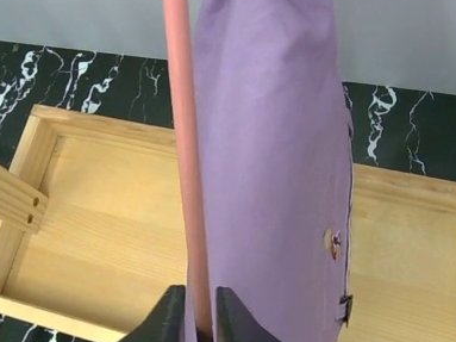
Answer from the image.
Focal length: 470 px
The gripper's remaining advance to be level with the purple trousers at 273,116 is 6.2 cm.
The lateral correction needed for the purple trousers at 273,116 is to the right.
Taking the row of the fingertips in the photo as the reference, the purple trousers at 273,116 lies above it.
